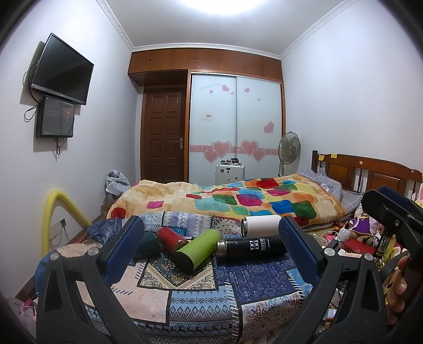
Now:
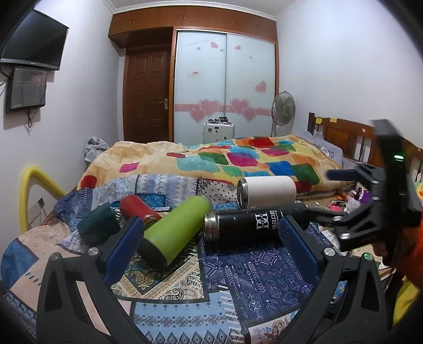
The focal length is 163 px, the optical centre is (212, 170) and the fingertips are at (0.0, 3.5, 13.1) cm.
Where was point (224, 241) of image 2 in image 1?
[229, 258]
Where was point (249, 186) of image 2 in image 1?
[248, 223]
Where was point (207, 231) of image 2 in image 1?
[219, 250]
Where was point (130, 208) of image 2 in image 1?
[165, 236]
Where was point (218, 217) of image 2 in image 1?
[226, 242]
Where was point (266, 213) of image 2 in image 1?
[257, 240]
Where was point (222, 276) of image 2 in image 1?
[227, 277]
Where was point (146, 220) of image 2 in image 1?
[179, 243]
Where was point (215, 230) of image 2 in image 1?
[223, 250]
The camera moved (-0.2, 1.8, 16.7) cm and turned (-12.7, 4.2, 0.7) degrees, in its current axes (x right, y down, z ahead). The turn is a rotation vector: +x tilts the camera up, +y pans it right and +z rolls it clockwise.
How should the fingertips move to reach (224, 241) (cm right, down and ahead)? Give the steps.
In image 1: (229, 258)
Lens distortion: too large to triangulate
Estimated depth ≈ 24.6 cm
Right of the camera ≈ 2.1 cm
Down from the camera ≈ 11.5 cm
From the fingertips = (right, down, depth) - fingertips = (2.1, 11.5, 24.6) - (0.0, 3.5, 13.1) = (2.1, 8.0, 11.5) cm
Between the fingers? no
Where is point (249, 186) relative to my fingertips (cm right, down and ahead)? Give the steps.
In image 1: (248, 223)
Lens distortion: too large to triangulate
Estimated depth ≈ 34.1 cm
Right of the camera ≈ 8.0 cm
Down from the camera ≈ 3.5 cm
From the fingertips = (right, down, depth) - fingertips = (8.0, 3.5, 34.1) - (0.0, 3.5, 13.1) = (8.0, 0.0, 21.0) cm
Between the fingers? no
